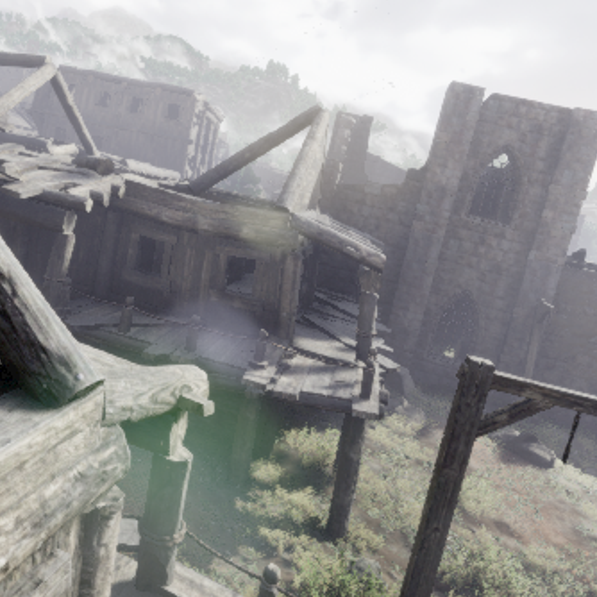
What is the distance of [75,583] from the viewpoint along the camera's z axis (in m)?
4.01

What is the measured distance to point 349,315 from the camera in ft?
64.3

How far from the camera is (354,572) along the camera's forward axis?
374 inches

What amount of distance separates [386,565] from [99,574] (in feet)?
28.7

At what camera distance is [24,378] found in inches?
132

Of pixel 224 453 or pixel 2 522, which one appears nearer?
pixel 2 522

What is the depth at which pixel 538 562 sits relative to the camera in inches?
511

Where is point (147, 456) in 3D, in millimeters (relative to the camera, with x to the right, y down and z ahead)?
(-3324, 3400, 12300)

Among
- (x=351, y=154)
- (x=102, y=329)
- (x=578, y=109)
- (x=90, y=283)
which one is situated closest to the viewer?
(x=102, y=329)

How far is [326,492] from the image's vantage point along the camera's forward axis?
1373 centimetres

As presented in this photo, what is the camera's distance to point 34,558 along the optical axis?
11.3 ft

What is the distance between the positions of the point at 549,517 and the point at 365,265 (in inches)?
303

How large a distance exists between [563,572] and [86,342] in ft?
39.7

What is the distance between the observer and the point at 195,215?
13.9 m

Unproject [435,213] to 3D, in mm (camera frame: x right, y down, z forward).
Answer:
(5404, -3500, 23624)

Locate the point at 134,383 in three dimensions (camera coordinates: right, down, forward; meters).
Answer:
(-1.26, 0.64, 4.27)

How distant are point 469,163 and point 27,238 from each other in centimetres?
1717

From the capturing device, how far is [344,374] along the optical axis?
1319cm

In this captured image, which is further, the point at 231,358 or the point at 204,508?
the point at 231,358

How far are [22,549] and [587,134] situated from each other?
24693mm

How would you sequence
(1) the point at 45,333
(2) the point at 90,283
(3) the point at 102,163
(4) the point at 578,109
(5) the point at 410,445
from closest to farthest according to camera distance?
1. (1) the point at 45,333
2. (3) the point at 102,163
3. (2) the point at 90,283
4. (5) the point at 410,445
5. (4) the point at 578,109

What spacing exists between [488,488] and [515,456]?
107 inches

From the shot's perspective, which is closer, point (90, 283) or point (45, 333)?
point (45, 333)
